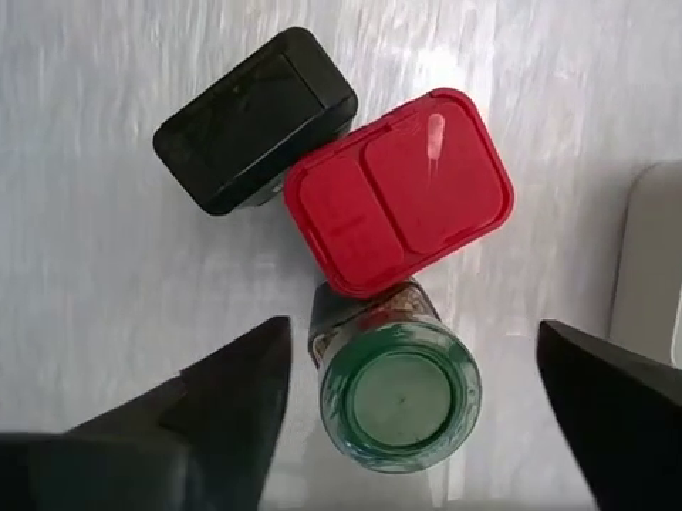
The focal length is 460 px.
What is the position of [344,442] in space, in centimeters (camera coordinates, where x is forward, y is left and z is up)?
(11.7, -0.1, -4.7)

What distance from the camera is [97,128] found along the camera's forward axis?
8.24 inches

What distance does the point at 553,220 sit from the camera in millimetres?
218

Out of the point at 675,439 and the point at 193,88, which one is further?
the point at 193,88

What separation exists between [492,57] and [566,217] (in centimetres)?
8.4

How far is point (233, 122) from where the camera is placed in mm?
131

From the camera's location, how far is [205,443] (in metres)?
0.064

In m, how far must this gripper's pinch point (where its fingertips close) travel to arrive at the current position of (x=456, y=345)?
0.015

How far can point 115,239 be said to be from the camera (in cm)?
21.4

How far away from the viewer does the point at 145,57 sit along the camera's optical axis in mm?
207

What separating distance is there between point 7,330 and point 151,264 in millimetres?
71

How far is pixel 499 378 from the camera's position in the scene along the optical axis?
0.741ft

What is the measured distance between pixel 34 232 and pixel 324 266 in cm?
15.3

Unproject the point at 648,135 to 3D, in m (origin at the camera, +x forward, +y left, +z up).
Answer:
(0.215, -0.151, 0.059)

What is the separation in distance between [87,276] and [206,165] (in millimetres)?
119

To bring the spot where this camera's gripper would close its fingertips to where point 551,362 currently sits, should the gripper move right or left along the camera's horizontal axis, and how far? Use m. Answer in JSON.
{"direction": "right", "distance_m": 0.028}

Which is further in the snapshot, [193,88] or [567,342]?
[193,88]

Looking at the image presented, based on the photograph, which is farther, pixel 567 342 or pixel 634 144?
pixel 634 144

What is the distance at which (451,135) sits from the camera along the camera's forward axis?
133 millimetres

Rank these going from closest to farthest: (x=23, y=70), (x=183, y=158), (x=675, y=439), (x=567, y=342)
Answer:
(x=675, y=439), (x=567, y=342), (x=183, y=158), (x=23, y=70)

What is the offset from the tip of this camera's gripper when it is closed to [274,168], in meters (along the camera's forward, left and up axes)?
(0.029, 0.037, 0.045)

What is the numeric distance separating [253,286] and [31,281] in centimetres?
9.8

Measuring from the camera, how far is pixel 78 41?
20.5 cm

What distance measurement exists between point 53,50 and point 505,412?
0.877ft

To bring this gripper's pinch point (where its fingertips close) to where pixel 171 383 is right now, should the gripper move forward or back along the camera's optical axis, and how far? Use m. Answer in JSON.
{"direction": "back", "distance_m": 0.035}

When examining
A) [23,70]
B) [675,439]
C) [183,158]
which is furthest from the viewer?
[23,70]

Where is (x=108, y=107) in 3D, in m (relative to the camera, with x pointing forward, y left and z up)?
(0.208, 0.101, 0.065)
